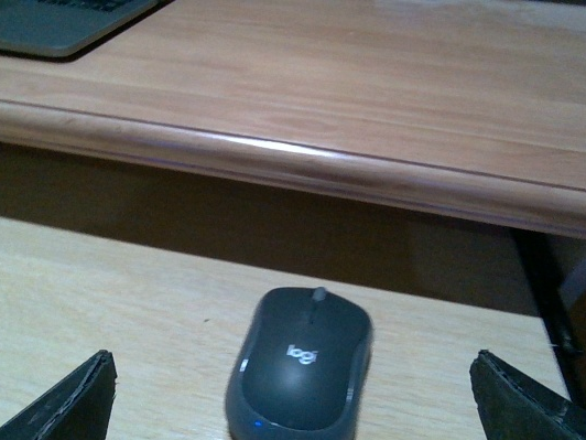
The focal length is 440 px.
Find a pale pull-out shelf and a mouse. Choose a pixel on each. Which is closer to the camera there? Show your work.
Pale pull-out shelf: pixel (143, 309), depth: about 24.2 cm
Mouse: pixel (300, 374), depth: about 18.0 cm
Depths: 18.0 < 24.2
Closer: mouse
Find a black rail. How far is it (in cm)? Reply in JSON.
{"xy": [545, 299], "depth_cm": 25.4}
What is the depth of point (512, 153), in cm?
25.1
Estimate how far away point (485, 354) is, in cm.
9.9
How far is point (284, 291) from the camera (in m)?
0.220
